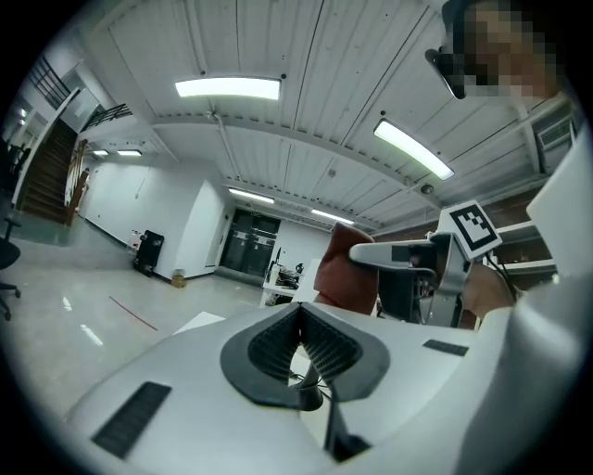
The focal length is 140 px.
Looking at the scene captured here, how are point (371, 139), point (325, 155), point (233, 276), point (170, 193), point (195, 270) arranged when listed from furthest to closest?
1. point (233, 276)
2. point (195, 270)
3. point (170, 193)
4. point (325, 155)
5. point (371, 139)

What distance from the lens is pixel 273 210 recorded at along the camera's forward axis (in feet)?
14.833

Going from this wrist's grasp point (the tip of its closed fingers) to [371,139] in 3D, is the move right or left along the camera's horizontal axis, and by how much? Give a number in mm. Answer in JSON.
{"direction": "right", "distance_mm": 995}

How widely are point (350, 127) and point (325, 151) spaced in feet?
1.541

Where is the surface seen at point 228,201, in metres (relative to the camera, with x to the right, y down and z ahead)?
(-2.140, -1.085, 4.040)

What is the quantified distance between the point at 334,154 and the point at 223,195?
3.215 meters

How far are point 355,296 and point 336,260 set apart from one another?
52 mm

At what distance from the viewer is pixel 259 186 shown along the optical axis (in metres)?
3.468

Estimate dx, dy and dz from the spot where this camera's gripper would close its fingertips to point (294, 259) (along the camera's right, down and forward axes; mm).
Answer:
(-102, 700, 4454)

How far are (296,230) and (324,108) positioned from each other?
3.677 metres

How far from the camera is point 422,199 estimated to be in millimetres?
2193

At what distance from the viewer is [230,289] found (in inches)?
127.99

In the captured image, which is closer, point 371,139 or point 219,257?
point 371,139

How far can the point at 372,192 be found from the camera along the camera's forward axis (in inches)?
105.95

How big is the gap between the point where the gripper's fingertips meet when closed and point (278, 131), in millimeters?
2169

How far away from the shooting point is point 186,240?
8.146 ft

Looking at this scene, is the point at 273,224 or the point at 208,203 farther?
the point at 273,224

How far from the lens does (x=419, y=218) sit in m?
2.623

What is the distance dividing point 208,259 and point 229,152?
2.915 metres

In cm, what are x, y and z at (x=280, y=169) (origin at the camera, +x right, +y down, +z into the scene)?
(-34.3, -137.7, 268.8)

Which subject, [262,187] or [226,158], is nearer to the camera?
[226,158]

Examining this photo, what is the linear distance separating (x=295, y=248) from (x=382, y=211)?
2.826 m

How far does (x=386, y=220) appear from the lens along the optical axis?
11.695ft

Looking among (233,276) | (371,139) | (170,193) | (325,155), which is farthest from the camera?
(233,276)

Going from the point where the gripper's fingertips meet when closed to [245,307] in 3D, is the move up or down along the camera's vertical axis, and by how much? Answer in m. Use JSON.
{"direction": "down", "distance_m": 1.364}

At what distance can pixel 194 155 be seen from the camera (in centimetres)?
247.0

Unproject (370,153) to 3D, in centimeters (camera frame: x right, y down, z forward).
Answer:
(109.3, -124.3, 177.3)
